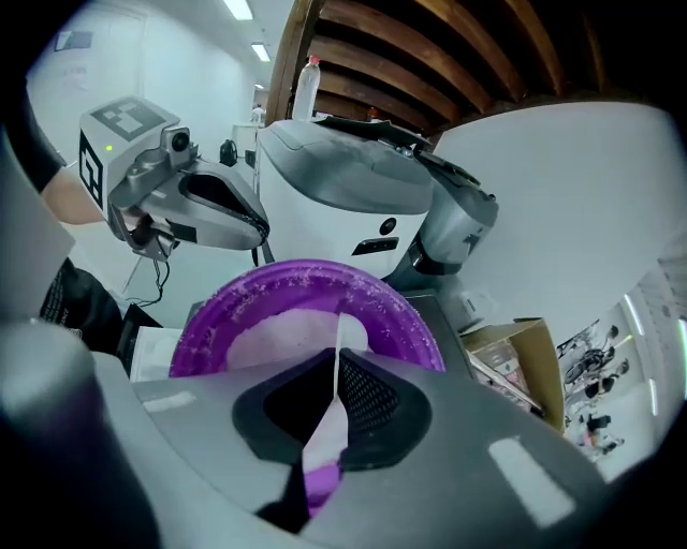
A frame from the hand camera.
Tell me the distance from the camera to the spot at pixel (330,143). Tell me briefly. About 26.3 cm from the camera.
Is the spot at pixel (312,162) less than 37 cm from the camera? yes
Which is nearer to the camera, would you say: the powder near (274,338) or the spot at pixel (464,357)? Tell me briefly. Going with the powder near (274,338).
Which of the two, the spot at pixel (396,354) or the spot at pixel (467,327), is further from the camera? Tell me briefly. Probably the spot at pixel (467,327).
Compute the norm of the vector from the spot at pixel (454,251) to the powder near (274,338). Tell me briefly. Somewhere around 94.4 cm.
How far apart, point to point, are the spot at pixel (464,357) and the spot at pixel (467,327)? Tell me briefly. Close to 56.2 cm.
